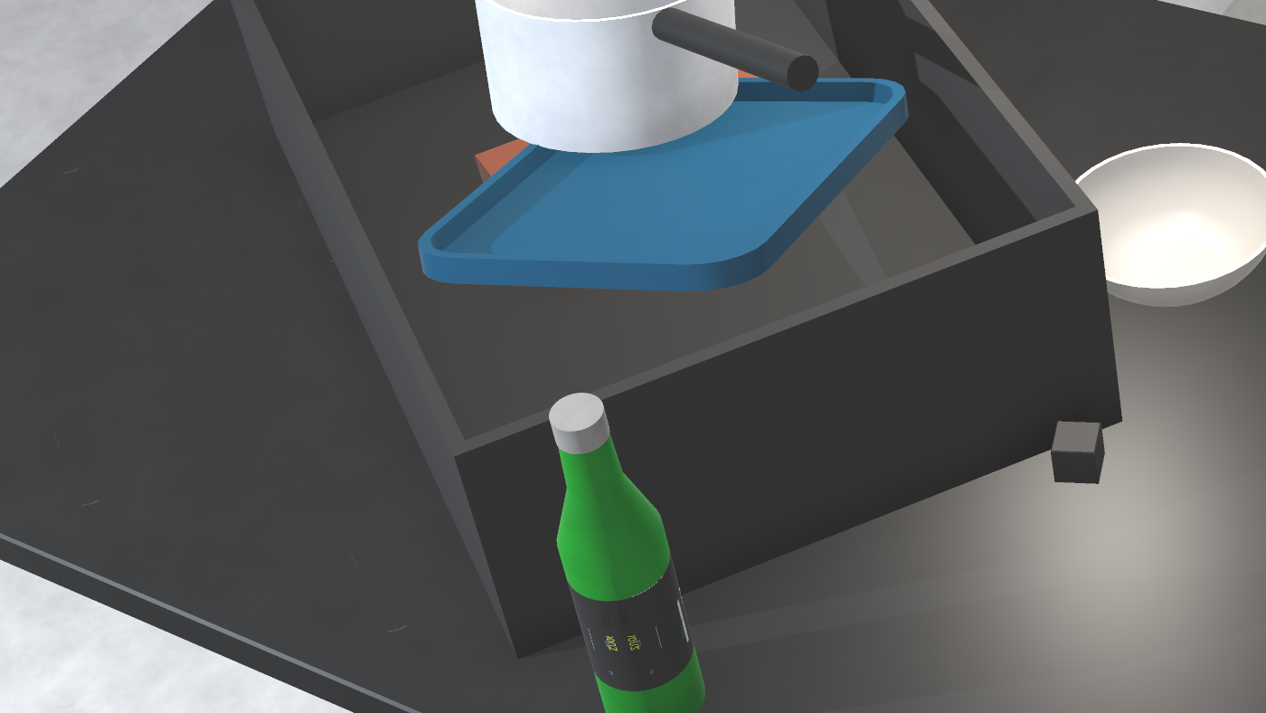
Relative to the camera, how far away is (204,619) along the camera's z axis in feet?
6.35

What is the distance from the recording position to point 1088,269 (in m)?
1.83

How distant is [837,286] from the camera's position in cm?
205.3

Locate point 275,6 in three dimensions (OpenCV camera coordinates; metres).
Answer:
(-0.257, -0.251, 2.233)

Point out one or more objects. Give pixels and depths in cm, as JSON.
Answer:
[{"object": "tray", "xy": [670, 196], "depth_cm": 193.3}, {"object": "cube", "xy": [1078, 452], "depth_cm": 186.2}]

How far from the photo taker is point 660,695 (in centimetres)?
177.2

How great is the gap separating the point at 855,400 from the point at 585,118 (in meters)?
0.29

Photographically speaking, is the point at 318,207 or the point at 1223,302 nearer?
the point at 1223,302

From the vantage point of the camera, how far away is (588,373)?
203.6 centimetres

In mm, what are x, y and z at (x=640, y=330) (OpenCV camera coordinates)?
(5, -17, 2057)

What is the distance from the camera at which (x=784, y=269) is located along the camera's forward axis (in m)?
2.08

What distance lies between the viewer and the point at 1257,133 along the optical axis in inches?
82.40

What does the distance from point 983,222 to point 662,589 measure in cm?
41.8

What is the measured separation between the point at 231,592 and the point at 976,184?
541 mm

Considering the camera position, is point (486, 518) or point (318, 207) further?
point (318, 207)

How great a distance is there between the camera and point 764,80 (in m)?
2.07

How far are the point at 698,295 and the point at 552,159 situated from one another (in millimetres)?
138

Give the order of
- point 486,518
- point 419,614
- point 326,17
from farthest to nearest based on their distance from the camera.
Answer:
point 326,17
point 419,614
point 486,518
